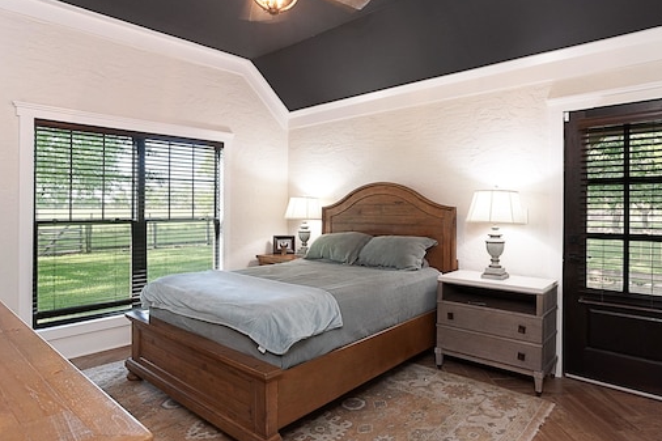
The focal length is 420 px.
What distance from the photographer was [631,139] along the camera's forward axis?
9.17 ft

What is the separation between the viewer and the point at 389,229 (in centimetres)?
424

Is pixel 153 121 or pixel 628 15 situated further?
pixel 153 121

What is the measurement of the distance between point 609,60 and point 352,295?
250 cm

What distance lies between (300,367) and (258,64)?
11.8 feet

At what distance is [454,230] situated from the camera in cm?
380

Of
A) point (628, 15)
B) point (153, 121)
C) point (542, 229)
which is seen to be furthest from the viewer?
point (153, 121)

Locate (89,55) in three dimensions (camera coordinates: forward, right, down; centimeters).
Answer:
(368, -207, -142)

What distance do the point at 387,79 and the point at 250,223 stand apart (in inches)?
88.1

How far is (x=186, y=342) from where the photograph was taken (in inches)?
102

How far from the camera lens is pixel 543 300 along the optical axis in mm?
2860

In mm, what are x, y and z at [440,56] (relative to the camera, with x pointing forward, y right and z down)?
(3671, 984, -1471)

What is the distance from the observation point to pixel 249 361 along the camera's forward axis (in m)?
2.25

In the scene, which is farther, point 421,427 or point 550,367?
point 550,367

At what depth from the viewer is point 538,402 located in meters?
2.73

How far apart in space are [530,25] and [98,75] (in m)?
3.61

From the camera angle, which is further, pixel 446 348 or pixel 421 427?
pixel 446 348

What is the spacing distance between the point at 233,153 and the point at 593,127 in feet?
11.5

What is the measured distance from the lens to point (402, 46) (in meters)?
3.73

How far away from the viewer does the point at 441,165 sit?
3932mm

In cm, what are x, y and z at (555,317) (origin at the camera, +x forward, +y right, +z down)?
(313, 172, 74)

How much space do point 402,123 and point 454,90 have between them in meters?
0.63

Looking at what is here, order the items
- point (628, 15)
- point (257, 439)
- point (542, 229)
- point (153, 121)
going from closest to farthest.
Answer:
point (257, 439), point (628, 15), point (542, 229), point (153, 121)
